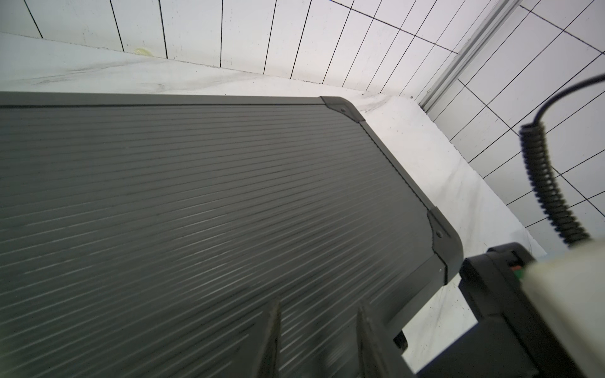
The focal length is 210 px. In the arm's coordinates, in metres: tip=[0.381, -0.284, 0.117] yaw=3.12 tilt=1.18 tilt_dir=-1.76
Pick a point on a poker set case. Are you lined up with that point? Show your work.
Poker set case: at (196, 196)
Going straight down, the gripper lands at: (300, 314)
Gap right in the picture ≈ -0.063 m
Gap up in the picture ≈ 0.051 m
Picture right, in the arm's axes = (cos(yaw), sin(yaw)) = (cos(3.12), sin(3.12)) = (-1.000, 0.022)
Picture up, in the arm's axes = (-sin(yaw), cos(yaw)) = (-0.022, -1.000)
Move = gap right × picture right + gap up × picture up = -0.063 × (-1.000, 0.022) + 0.051 × (-0.022, -1.000) = (0.062, -0.052) m
Target = tip + move = (0.381, -0.284) + (0.062, -0.052) = (0.443, -0.336) m
Length of the move = √(0.062² + (-0.052)²) = 0.081 m
Lined up (within 0.02 m)? 0.081 ≥ 0.02, so no
